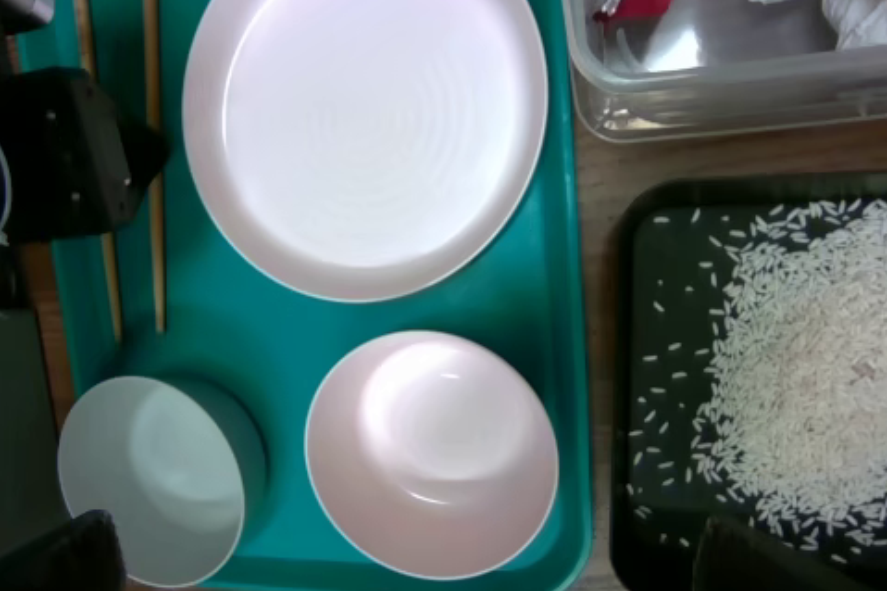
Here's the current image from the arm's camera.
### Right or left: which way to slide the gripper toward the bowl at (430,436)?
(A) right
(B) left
(A)

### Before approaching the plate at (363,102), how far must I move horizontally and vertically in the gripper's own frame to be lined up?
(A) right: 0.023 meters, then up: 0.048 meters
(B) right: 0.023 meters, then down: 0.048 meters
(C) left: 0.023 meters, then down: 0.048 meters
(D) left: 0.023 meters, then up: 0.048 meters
(D)

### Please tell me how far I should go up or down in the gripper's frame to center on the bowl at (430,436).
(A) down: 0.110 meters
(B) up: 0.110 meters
(A)

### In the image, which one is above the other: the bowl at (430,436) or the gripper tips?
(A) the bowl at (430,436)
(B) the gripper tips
(A)

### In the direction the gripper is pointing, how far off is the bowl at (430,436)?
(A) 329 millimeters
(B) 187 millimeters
(B)

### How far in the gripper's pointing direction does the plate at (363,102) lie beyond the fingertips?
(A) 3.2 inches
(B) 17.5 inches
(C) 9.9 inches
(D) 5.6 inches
(C)

